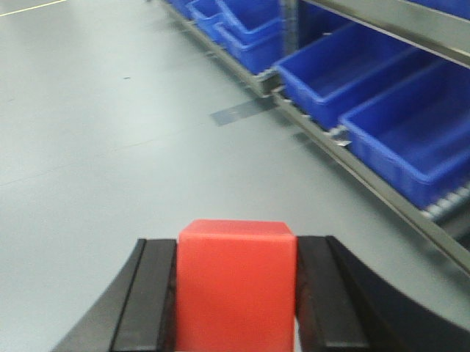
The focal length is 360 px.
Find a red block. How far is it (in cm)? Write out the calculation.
Pixel: (235, 287)
Edges: (176, 285), (295, 286)
Span in pixels = sqrt((295 - 176)**2 + (286 - 285)**2) = 119 px
Actual span ~ 3.4 cm
Depth = focal length * actual span / span in pixels = 360 * 3.4 / 119 = 10.3 cm
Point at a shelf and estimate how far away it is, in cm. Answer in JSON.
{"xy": [367, 181], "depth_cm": 119.0}
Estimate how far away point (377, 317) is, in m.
0.077
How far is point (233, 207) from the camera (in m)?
1.394
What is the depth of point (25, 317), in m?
1.196
